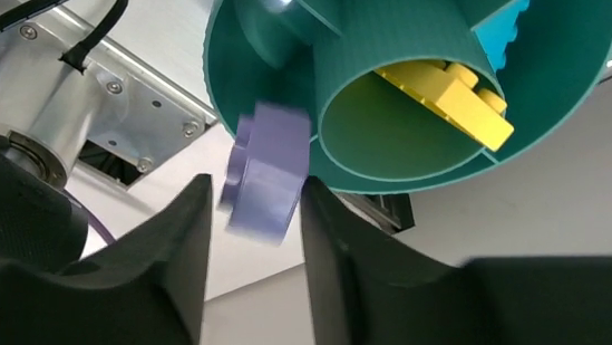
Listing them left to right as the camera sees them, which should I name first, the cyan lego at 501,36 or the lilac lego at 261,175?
The lilac lego

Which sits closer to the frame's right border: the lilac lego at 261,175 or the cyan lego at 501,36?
The cyan lego

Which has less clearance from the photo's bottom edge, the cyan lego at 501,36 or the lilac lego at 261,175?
The lilac lego

